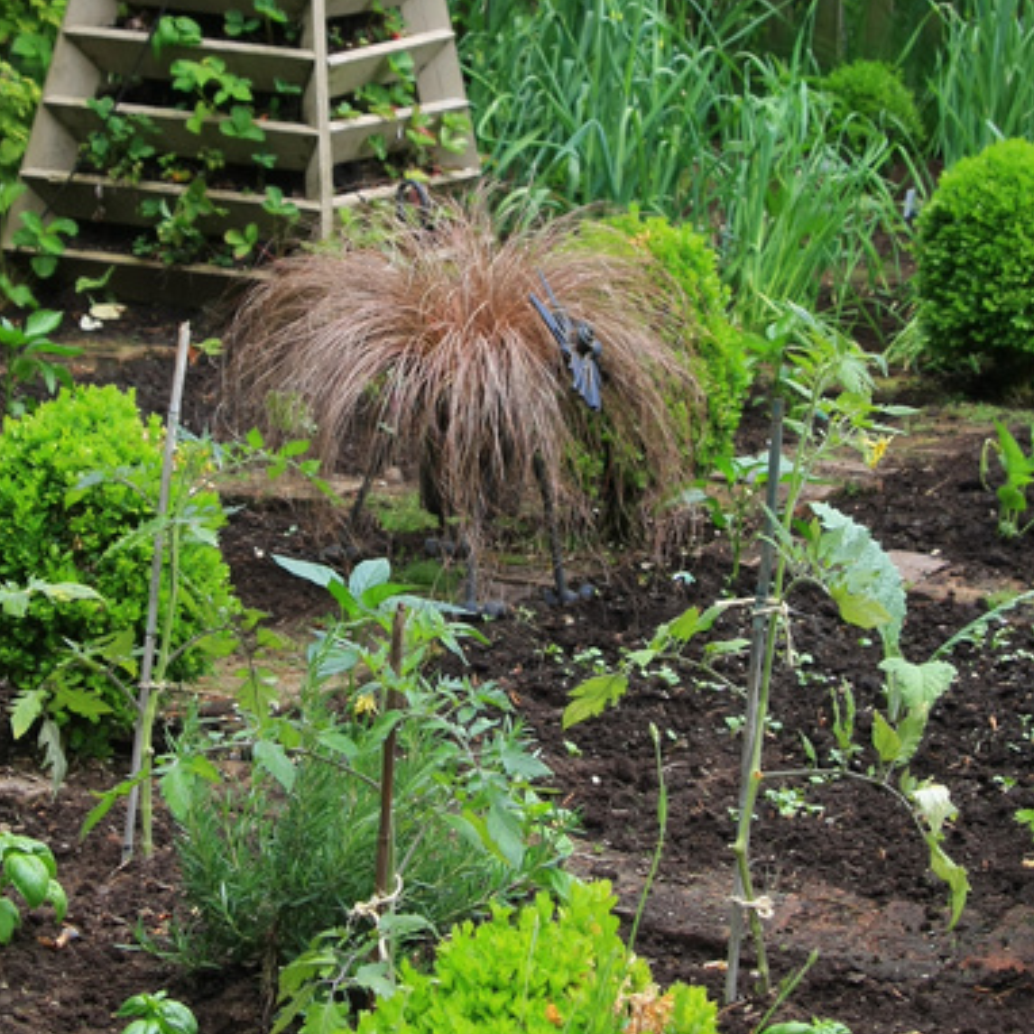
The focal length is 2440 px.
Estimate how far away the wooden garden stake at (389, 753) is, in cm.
227.5
